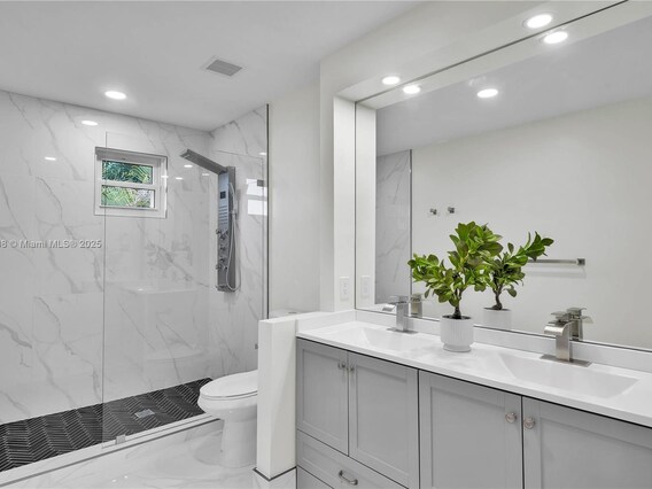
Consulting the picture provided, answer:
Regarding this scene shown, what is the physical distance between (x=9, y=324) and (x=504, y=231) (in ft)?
10.8

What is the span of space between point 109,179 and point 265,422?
74.6 inches

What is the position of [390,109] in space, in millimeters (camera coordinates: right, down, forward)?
(379, -791, 2263)

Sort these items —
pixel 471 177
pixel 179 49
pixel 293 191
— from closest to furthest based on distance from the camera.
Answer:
pixel 471 177, pixel 179 49, pixel 293 191

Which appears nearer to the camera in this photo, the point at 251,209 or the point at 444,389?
the point at 444,389

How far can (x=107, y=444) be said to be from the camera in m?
2.56

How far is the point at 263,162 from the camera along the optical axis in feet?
10.4

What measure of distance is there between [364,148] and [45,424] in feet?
9.84

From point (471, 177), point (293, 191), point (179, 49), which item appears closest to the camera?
point (471, 177)

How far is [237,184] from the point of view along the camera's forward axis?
2994mm

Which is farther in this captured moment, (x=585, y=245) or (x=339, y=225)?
(x=339, y=225)

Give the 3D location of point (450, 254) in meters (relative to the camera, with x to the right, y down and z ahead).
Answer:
(0.55, 0.04, 1.72)

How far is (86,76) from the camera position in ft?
8.55

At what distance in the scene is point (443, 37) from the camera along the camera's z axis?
1760mm

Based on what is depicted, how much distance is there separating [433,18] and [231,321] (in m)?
2.40

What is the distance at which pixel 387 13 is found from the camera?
1.93m

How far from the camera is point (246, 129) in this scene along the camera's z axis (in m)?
3.38

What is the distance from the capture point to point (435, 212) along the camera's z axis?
6.55 feet

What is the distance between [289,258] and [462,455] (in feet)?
6.11

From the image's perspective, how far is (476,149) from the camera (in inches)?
72.5

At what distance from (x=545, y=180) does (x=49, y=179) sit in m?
3.33

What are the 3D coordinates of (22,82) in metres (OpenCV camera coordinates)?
(-2.13, -1.14, 2.67)

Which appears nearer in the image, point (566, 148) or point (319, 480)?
point (566, 148)
